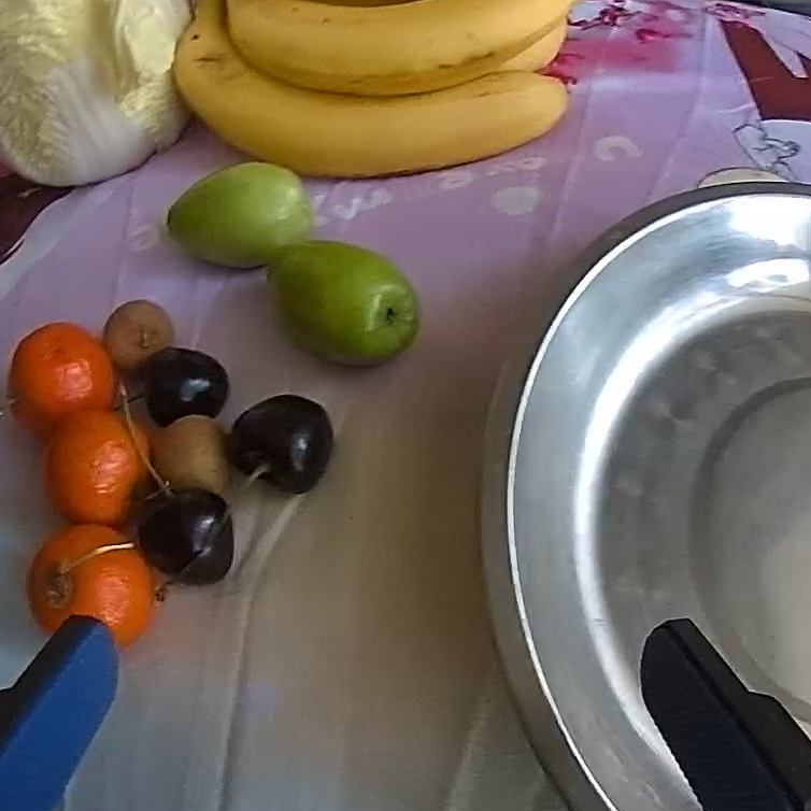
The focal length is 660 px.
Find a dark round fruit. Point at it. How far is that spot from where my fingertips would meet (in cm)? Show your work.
Where the fingertips would meet: pixel (378, 612), depth ≈ 12.9 cm
Dark round fruit: pixel (281, 441), depth ≈ 18.1 cm
Forward = object depth - fingertip depth = 18.1 - 12.9 = 5.2 cm
Right of the fingertips ≈ -2.6 cm
Down from the fingertips ≈ -3.3 cm
Total distance = √(forward² + right² + down²) = √(5.2² + (-2.6)² + (-3.3)²) = 6.7 cm
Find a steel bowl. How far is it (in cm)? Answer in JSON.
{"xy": [782, 422], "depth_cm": 18.1}
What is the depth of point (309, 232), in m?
0.24
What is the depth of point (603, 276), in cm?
18.1
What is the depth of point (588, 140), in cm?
25.4
